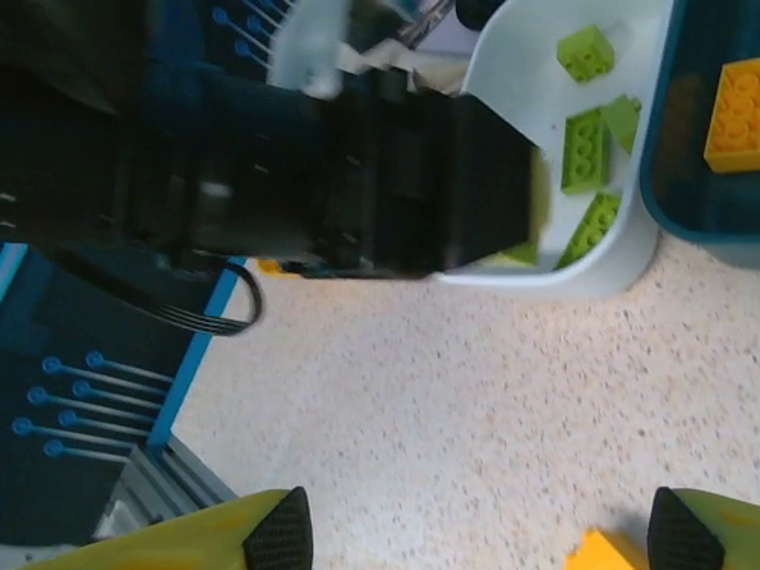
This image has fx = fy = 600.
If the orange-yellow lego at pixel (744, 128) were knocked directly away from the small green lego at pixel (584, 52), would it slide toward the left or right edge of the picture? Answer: right
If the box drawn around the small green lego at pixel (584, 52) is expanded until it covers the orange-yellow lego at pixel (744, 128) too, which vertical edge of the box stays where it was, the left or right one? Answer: left
